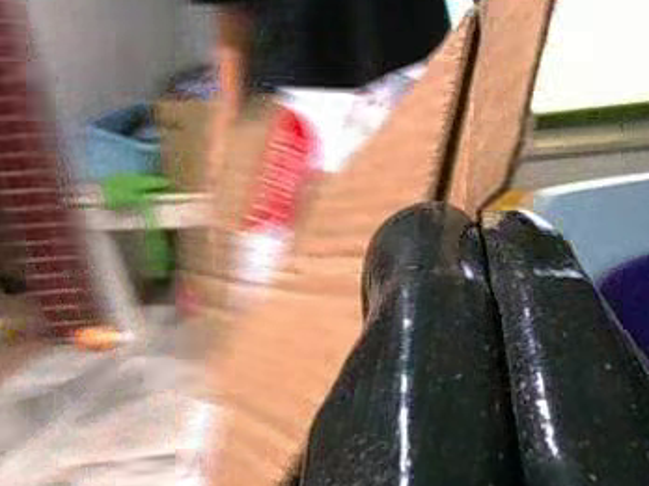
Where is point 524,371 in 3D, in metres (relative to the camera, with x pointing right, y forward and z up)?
(0.017, 0.065, -0.011)

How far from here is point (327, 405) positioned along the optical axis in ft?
0.222

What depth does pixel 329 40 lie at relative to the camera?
1.009 m

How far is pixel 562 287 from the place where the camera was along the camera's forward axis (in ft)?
0.239

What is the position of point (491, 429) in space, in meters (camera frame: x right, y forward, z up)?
(0.013, 0.060, -0.015)

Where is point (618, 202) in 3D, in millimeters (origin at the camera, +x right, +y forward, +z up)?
(344, 857, 48)

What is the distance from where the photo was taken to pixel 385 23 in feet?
3.245

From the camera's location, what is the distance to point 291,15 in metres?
1.007

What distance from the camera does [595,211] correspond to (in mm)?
863

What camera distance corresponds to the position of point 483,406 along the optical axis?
0.061 metres

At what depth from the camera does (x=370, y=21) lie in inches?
38.86

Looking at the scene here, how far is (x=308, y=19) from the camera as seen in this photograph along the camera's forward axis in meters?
1.000
